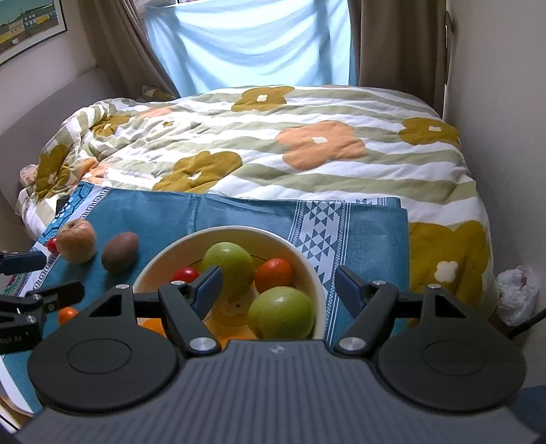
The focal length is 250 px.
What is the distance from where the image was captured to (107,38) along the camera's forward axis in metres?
1.148

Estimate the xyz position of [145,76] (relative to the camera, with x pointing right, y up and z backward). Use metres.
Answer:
(-0.918, 0.939, -1.443)

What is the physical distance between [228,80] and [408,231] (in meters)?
1.521

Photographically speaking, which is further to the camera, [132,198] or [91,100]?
[91,100]

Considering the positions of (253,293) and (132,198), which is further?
(132,198)

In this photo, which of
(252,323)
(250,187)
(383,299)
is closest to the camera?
(383,299)

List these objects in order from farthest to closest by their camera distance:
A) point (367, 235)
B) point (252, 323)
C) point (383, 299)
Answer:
point (367, 235), point (252, 323), point (383, 299)

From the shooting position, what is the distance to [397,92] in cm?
100.8

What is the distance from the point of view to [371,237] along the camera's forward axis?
0.270m

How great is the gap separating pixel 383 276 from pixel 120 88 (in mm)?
1973

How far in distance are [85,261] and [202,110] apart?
979 millimetres

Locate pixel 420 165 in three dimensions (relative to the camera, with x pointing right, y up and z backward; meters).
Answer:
(0.389, 0.119, -0.600)

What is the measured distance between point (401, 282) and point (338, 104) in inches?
33.74

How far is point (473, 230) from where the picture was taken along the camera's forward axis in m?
0.414

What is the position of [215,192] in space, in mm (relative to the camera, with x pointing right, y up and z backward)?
(-157, 45, -647)

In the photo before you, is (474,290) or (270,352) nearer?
(270,352)

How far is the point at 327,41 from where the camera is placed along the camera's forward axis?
3.841 ft

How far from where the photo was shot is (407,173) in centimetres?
59.9

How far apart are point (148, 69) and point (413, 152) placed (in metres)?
1.656

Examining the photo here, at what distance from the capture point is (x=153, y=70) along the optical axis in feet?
4.532

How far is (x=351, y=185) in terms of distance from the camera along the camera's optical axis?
62.0 centimetres

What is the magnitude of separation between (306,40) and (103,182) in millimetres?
1246

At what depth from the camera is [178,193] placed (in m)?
0.386
